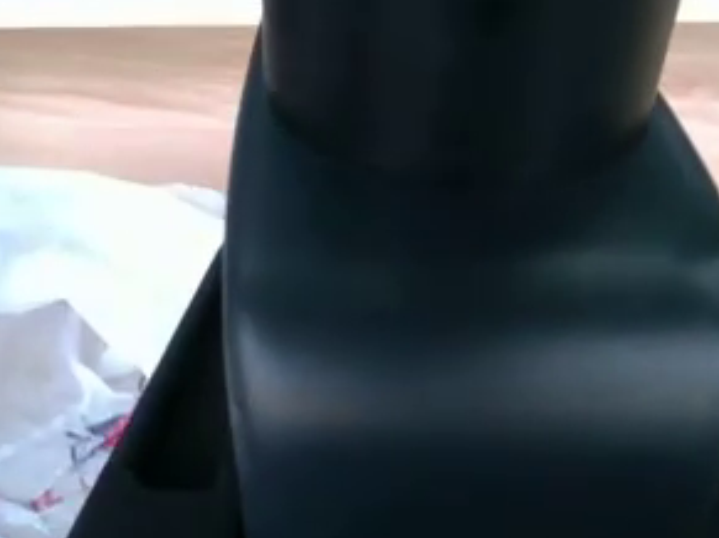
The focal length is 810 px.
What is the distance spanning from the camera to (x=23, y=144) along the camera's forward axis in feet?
1.942

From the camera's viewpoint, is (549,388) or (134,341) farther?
(134,341)

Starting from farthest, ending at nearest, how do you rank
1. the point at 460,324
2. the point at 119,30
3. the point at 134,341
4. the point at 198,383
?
1. the point at 119,30
2. the point at 134,341
3. the point at 198,383
4. the point at 460,324

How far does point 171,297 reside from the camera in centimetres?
40.4

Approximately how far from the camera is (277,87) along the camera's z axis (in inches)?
2.63

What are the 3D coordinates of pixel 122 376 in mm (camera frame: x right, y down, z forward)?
(-116, 53, 402)

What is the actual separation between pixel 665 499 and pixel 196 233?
0.364 metres

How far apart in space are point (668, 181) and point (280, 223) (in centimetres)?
2.9

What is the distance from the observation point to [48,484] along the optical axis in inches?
13.98

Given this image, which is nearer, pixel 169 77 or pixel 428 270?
pixel 428 270

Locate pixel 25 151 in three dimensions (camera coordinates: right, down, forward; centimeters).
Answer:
(-24.1, -8.5, 59.5)

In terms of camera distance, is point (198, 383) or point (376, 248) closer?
point (376, 248)

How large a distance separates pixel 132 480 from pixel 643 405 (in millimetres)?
49

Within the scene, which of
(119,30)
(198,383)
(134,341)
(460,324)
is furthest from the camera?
(119,30)

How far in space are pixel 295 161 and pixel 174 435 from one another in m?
0.037

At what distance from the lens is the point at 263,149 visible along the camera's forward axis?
0.067 metres

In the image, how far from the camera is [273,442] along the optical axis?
0.059 metres

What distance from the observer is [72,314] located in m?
0.418

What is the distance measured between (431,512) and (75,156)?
575 millimetres

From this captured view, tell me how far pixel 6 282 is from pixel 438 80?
40.1 cm

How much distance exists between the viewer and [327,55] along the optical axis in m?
0.061

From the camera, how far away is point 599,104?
60 mm

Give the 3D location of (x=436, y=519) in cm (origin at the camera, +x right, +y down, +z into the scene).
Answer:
(0.6, 1.9, 6.1)
